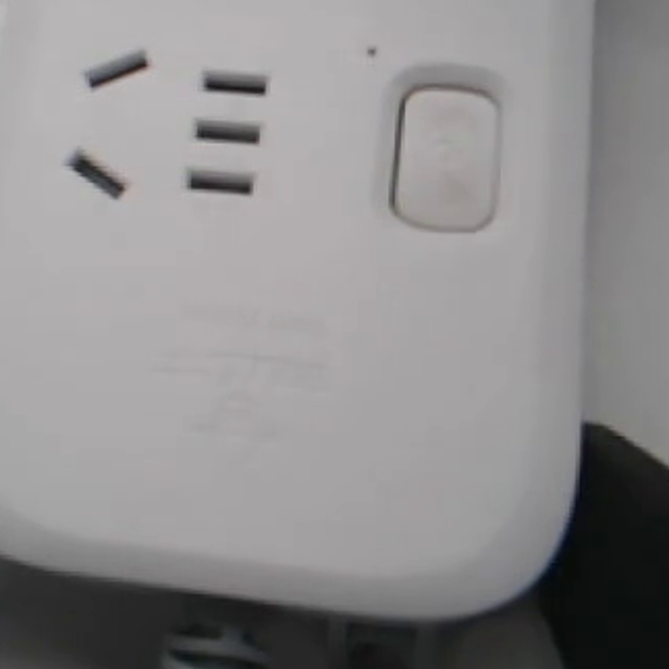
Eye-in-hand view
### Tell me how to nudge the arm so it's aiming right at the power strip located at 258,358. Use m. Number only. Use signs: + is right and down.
(0.000, -0.029)

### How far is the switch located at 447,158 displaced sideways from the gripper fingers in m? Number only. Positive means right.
0.020

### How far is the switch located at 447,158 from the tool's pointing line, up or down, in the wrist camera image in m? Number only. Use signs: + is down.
-0.045

